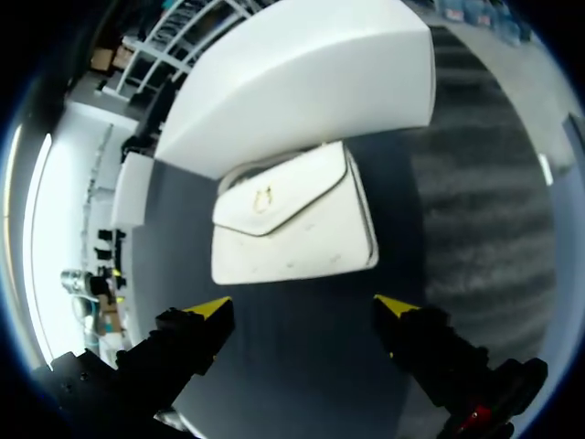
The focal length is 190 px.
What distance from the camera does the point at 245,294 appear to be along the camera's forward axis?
284 mm

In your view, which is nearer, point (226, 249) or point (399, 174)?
point (399, 174)

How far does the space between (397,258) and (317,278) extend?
97mm

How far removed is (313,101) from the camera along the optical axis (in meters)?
0.177

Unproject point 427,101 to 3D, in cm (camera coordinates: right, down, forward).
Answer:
(14.0, -14.0, 14.9)

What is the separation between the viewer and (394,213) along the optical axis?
196 mm

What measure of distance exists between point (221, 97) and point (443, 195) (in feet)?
0.851

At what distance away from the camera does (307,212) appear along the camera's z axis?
178 mm

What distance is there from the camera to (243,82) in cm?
14.2

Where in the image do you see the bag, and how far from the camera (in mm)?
(292, 219), 185 mm

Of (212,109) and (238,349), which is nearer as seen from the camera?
(212,109)

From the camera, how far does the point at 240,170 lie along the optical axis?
31.4 cm

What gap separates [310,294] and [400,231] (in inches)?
5.17

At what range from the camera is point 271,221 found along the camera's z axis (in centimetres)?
19.3

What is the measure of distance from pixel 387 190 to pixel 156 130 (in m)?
2.164

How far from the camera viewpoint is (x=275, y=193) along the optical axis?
19.9cm

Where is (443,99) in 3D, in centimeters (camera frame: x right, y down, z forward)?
(19.4, -17.5, 16.8)

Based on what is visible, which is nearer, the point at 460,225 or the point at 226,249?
the point at 460,225
